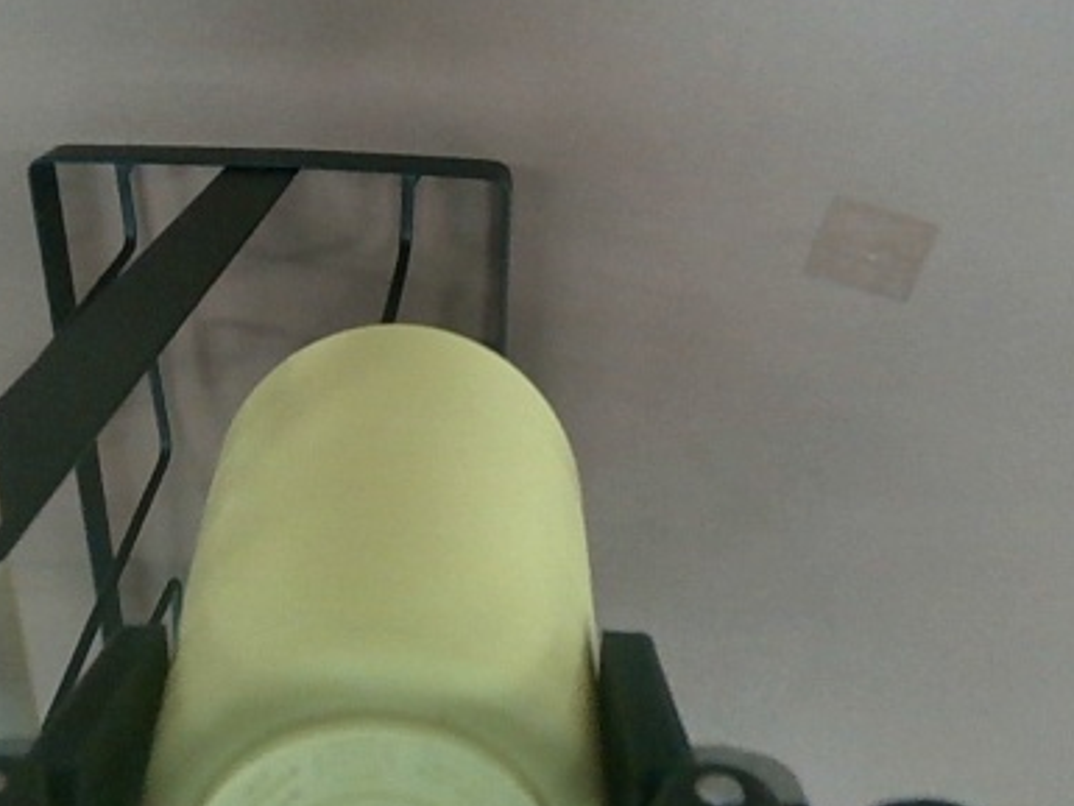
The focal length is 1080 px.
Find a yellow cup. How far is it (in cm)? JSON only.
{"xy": [377, 779], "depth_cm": 11.8}
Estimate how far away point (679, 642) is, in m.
0.345
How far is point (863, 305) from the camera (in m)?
0.294
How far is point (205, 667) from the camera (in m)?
0.132
